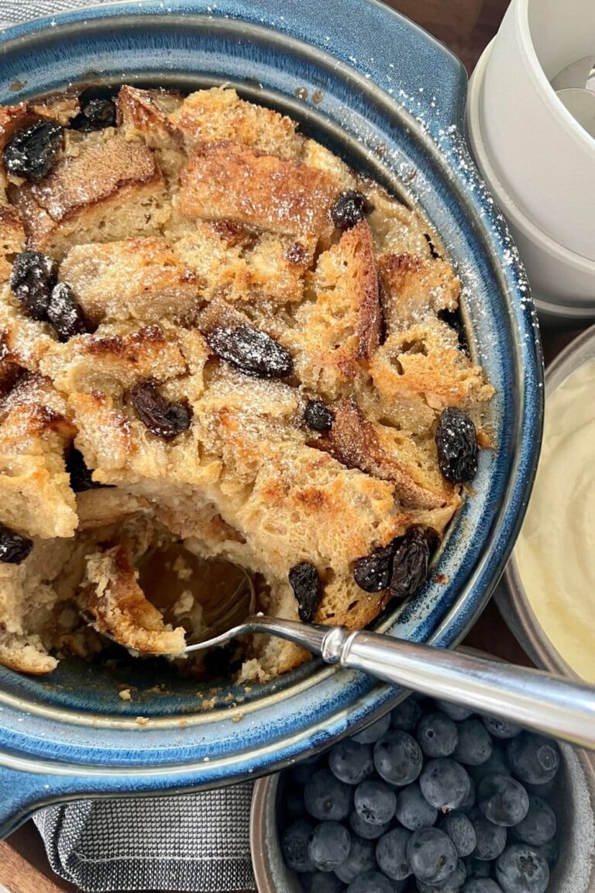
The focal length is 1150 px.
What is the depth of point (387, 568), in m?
0.307
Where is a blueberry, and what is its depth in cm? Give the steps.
Location: (393, 853)
Endpoints: (393, 829), (394, 880)
Apparent span = √((394 - 393)² + (880 - 829)²) = 51 px
Actual span ≈ 1.6 cm
Distance from the camera = focal length · actual span / apparent span = 1150 · 1.6 / 51 = 36.1 cm
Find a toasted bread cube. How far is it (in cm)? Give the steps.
Location: (341, 315)
Endpoints: (323, 392), (362, 221)
Apparent span = √((362 - 323)² + (392 - 221)²) = 175 px
Actual span ≈ 4.9 cm
Distance from the camera = focal length · actual span / apparent span = 1150 · 4.9 / 175 = 32.2 cm
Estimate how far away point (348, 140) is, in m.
0.336
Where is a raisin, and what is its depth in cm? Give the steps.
Location: (251, 351)
Endpoints: (207, 332), (293, 369)
Apparent span = √((293 - 207)² + (369 - 332)²) = 94 px
Actual span ≈ 2.6 cm
Distance from the camera = focal length · actual span / apparent span = 1150 · 2.6 / 94 = 31.8 cm
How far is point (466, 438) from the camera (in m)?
0.310
